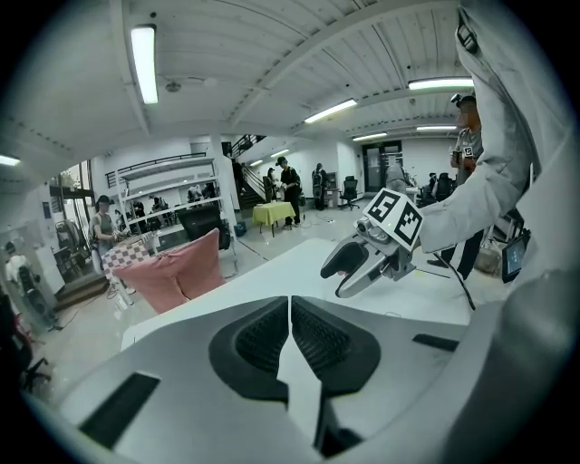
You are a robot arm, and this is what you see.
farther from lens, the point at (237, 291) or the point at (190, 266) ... point at (190, 266)
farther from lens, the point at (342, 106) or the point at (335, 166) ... point at (335, 166)
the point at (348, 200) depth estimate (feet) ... 16.6
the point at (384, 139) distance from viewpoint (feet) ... 15.7
